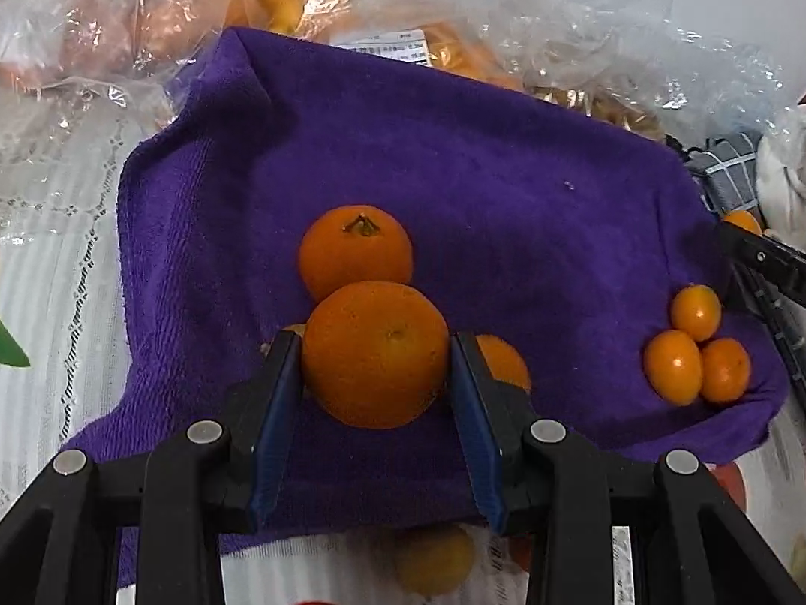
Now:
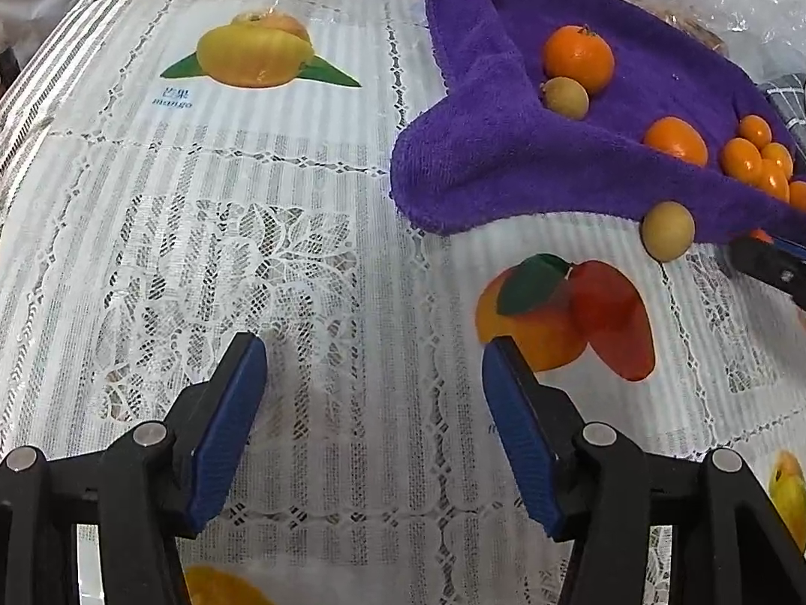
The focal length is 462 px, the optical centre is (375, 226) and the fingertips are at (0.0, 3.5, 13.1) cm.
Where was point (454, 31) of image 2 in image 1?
[145, 261]
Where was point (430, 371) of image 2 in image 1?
out of view
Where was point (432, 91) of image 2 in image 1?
[113, 367]
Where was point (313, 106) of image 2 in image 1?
out of view
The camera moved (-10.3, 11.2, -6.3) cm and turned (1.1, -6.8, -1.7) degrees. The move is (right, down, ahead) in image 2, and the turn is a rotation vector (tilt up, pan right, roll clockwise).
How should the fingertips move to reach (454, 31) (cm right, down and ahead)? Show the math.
Match in image 1: (145, 261)
Lens distortion: too large to triangulate
Depth by eye ≈ 21.3 cm
Right of the camera ≈ 3.9 cm
Down from the camera ≈ -9.7 cm
From the fingertips = (right, down, depth) − fingertips = (3.9, -9.7, 21.3) − (0.0, 3.5, 13.1) = (3.9, -13.2, 8.2) cm
Between the fingers? no
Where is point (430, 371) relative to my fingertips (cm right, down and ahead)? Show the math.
Match in image 1: out of view, so can't triangulate
Depth by eye ≈ 13.2 cm
Right of the camera ≈ 1.6 cm
Down from the camera ≈ 4.3 cm
From the fingertips = (right, down, depth) − fingertips = (1.6, 4.3, 13.2) − (0.0, 3.5, 13.1) = (1.6, 0.8, 0.1) cm
Between the fingers? yes
